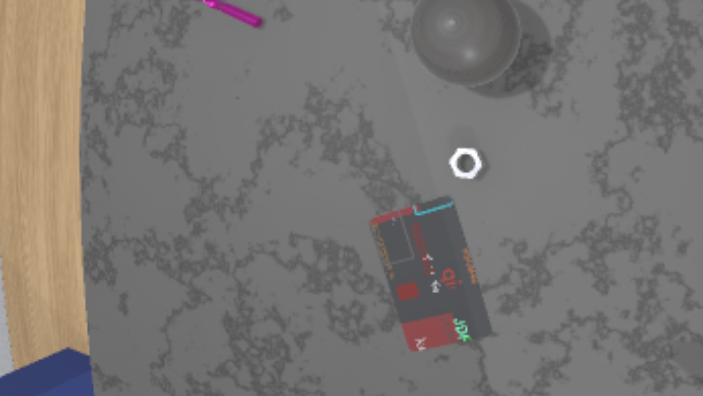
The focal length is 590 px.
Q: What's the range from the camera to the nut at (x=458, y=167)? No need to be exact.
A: approximately 32 cm
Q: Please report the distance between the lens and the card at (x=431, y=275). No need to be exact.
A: approximately 34 cm
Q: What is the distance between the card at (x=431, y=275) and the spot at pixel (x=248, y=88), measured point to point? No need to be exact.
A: approximately 17 cm
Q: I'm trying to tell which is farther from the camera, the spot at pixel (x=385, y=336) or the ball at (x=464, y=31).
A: the spot at pixel (x=385, y=336)
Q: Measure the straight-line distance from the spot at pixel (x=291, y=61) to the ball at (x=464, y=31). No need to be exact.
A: approximately 13 cm
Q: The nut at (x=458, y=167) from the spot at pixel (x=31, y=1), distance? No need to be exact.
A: approximately 195 cm
